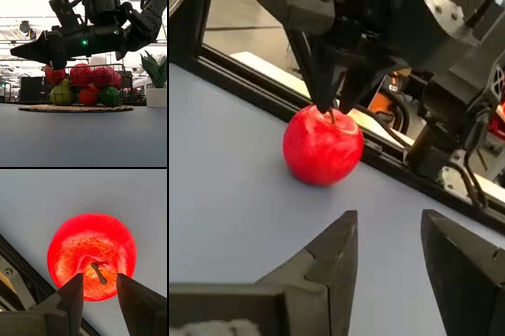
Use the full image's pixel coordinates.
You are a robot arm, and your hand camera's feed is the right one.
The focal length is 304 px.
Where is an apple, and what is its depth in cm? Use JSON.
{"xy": [323, 145], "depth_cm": 28.1}
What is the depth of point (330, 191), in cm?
32.0
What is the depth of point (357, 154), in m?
0.303
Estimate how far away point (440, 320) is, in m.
0.242
